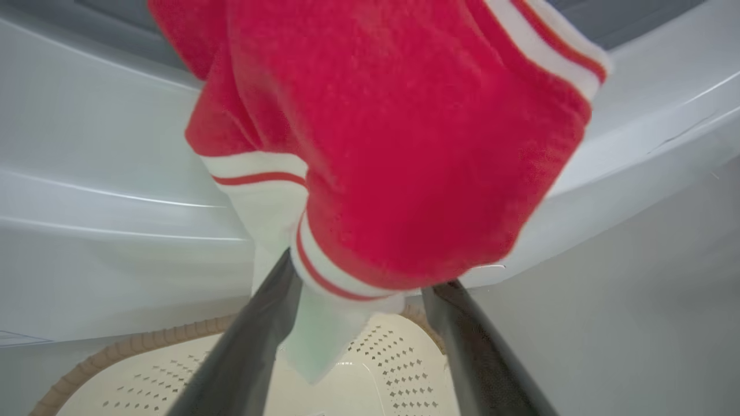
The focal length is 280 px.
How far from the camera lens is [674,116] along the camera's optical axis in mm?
136

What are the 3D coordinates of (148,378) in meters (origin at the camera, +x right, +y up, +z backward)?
(-0.157, -0.129, -0.196)

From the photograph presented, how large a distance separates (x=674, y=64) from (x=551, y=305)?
15.34 inches

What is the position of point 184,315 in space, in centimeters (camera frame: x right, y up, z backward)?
(-13.6, -8.6, -20.8)

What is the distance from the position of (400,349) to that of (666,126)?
9.19 inches

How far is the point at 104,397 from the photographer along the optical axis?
17.3 centimetres

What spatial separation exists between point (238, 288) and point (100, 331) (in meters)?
0.114

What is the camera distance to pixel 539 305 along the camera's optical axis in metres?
0.410

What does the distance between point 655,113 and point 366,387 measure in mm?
314

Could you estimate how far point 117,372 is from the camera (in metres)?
0.168

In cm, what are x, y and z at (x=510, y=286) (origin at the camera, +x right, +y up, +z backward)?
(21.6, -13.0, -41.9)

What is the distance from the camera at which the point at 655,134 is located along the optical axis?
0.142 m

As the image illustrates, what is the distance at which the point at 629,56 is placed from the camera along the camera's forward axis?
0.115m

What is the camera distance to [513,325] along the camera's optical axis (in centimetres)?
38.7

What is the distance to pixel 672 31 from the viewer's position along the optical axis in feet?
0.351

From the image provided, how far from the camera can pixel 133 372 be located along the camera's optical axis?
0.592ft
